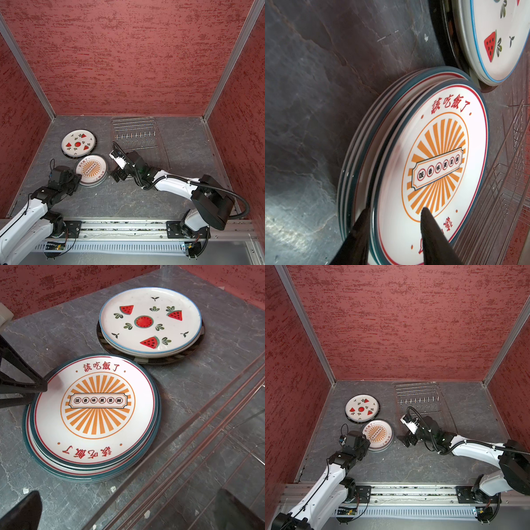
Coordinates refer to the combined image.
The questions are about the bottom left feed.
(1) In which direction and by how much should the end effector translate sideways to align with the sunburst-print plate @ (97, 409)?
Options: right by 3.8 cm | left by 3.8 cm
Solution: left by 3.8 cm
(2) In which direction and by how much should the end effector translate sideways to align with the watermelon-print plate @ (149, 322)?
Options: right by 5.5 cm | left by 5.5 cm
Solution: right by 5.5 cm
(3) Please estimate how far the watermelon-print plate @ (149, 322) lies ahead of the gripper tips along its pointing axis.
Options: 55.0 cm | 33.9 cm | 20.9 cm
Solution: 33.9 cm
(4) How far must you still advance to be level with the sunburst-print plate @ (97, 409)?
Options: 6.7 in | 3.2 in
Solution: 6.7 in
